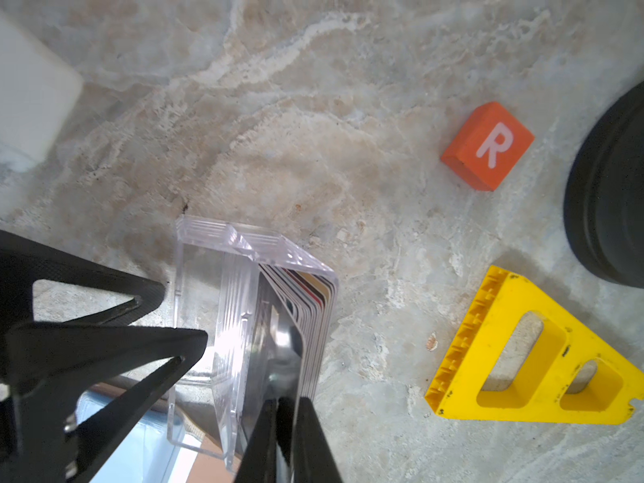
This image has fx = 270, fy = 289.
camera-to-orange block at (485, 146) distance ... 0.15 metres
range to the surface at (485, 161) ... 0.16 metres
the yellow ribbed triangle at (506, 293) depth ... 0.17 metres
